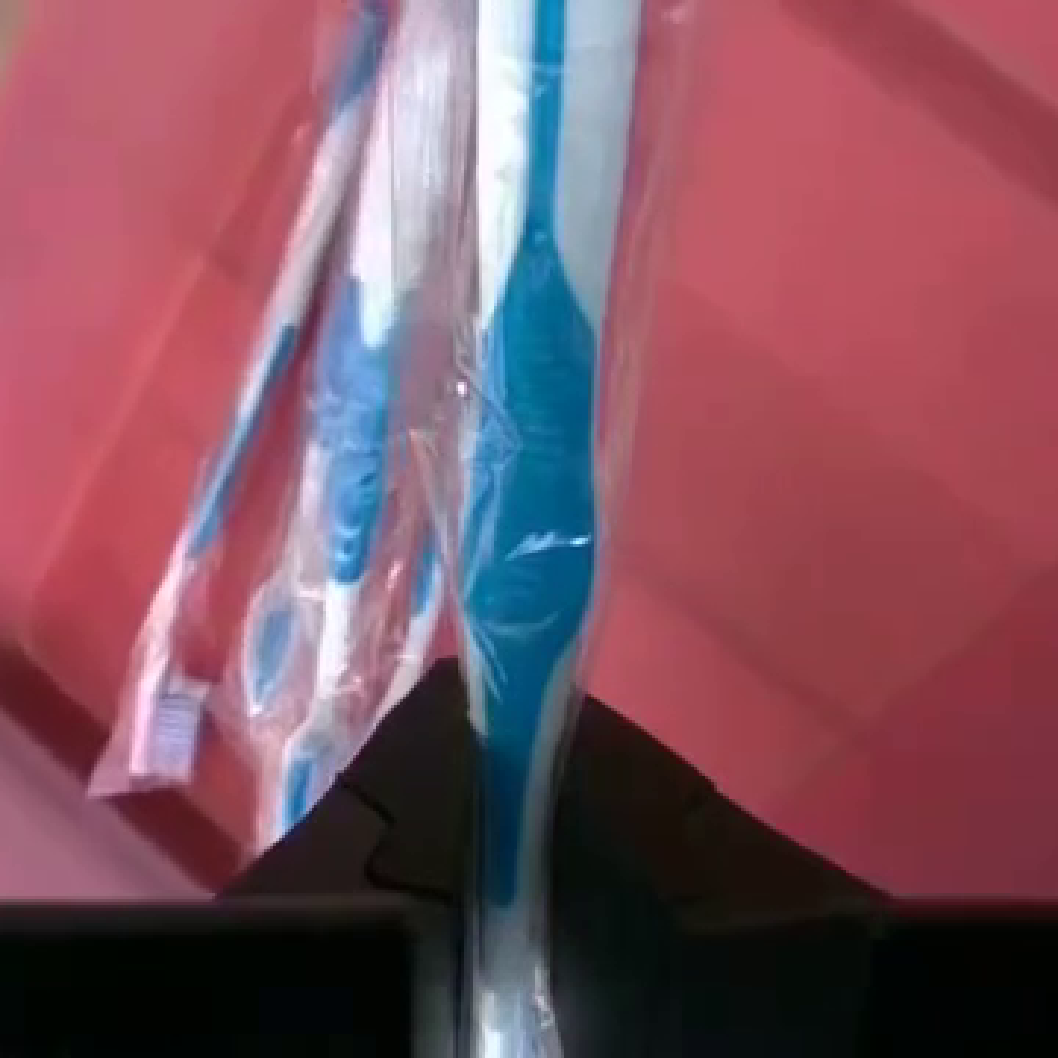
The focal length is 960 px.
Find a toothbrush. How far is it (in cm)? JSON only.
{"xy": [553, 116], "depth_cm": 8.2}
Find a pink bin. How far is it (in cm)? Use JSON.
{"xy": [971, 630], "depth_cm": 17.3}
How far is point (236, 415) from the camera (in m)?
0.198
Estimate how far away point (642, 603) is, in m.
0.194
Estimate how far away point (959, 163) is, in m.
0.154
